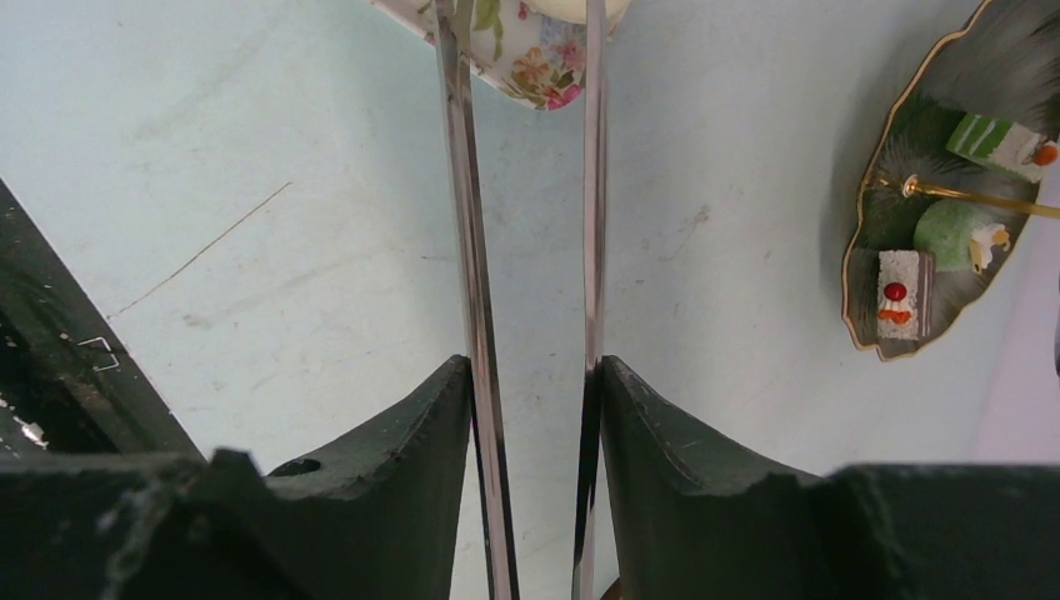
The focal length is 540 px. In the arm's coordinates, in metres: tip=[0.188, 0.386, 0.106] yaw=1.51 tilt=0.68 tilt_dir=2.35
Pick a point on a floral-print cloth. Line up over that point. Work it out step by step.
Floral-print cloth: pixel (528, 46)
Spot straight below the gripper: (423, 264)
Error right in the image ≈ 0.048 m
Error up in the image ≈ 0.085 m
Image right, in the arm's axes = (cos(yaw), sin(yaw)) = (cos(1.51), sin(1.51)) = (0.061, 0.998)
Image up, in the arm's axes = (-sin(yaw), cos(yaw)) = (-0.998, 0.061)
Move = error right · image right + error up · image up = 0.048 · (0.061, 0.998) + 0.085 · (-0.998, 0.061) = (-0.082, 0.053) m
Target = tip + move = (0.188, 0.386) + (-0.082, 0.053) = (0.106, 0.439) m
Distance to move = √((-0.082)² + 0.053²) = 0.098 m
Lined up before the move (within 0.02 m)? 0.098 ≥ 0.02, so no
